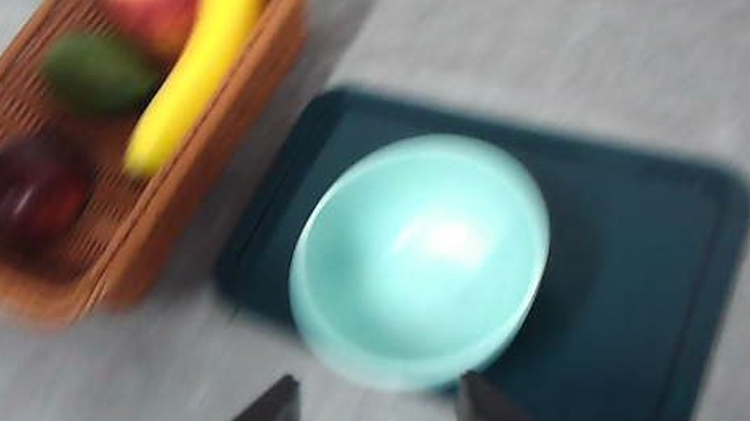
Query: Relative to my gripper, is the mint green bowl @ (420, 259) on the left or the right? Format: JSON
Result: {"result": "right"}
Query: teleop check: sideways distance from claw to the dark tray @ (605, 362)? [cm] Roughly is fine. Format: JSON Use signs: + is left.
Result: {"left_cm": -11}
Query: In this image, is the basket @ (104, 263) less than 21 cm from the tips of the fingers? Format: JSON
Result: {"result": false}
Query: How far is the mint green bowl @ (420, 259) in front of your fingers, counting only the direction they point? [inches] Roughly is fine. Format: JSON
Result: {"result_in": 10}
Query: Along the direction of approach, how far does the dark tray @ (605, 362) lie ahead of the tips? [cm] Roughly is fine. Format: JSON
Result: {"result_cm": 19}
